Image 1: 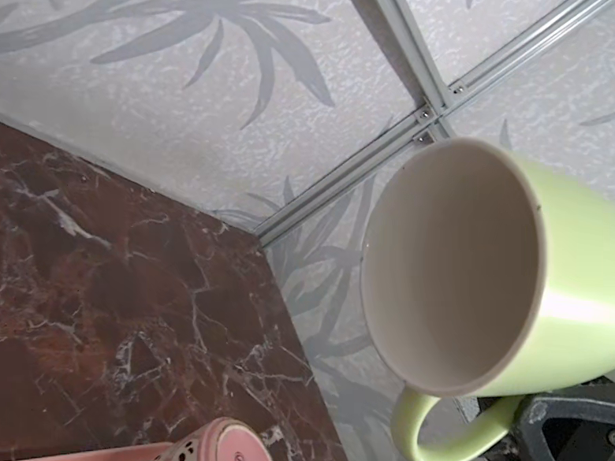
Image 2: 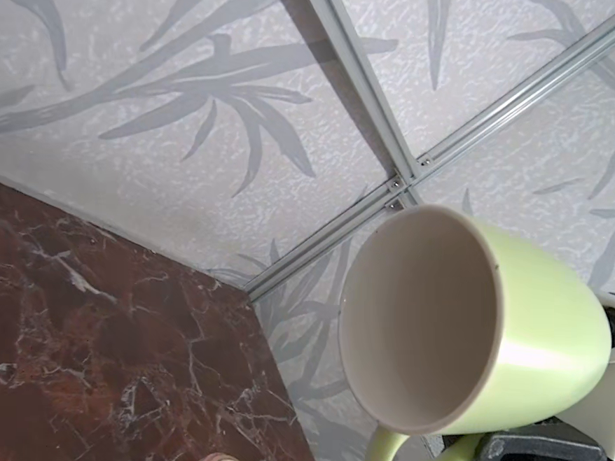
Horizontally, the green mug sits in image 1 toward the right.
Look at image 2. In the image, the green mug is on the right.
